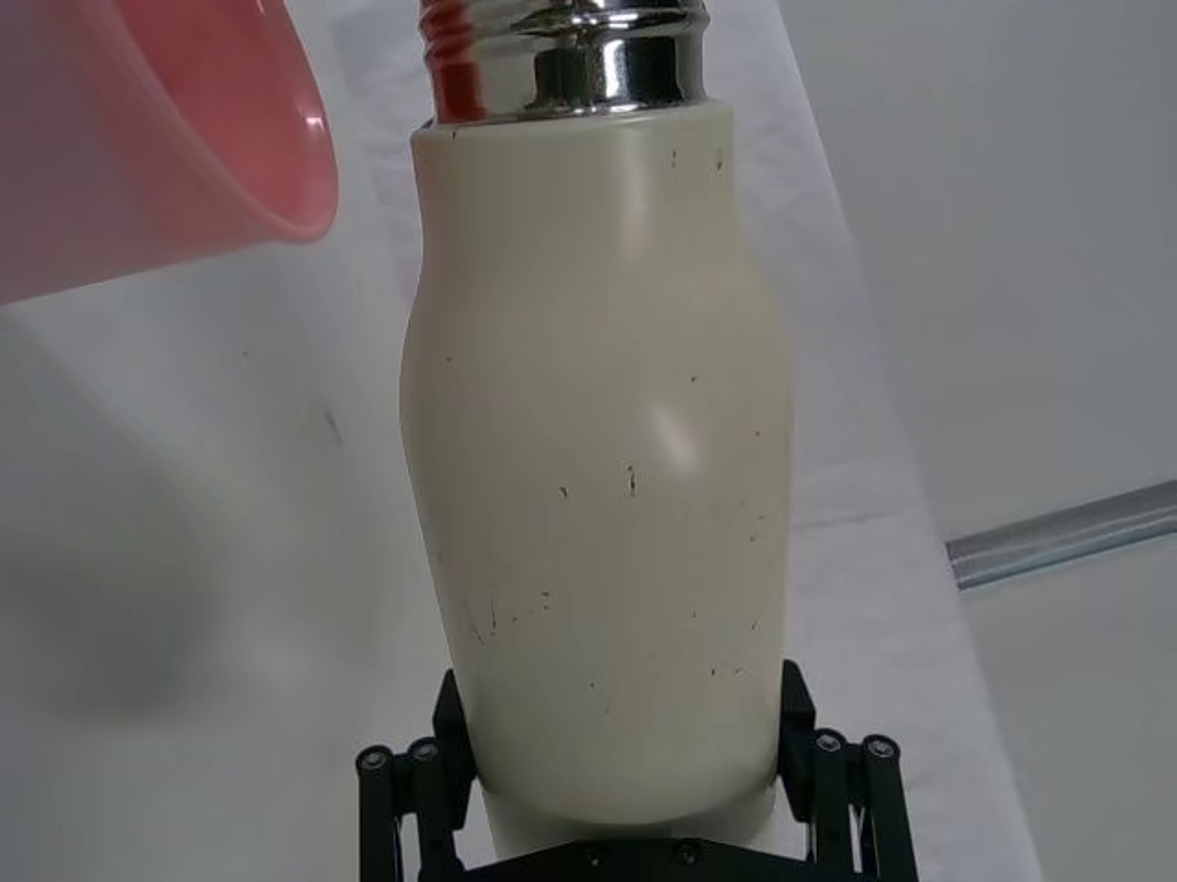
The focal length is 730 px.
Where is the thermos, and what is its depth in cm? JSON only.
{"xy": [596, 441], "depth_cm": 10.3}
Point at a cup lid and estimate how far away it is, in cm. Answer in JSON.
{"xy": [148, 136], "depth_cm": 8.4}
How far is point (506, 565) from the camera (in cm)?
11.6
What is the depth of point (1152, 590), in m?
0.69
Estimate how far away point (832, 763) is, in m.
0.14
